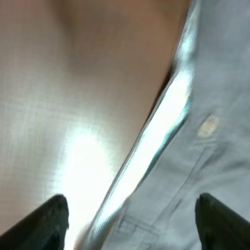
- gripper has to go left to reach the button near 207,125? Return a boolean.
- false
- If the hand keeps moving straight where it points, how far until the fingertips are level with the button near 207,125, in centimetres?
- 11.6 cm
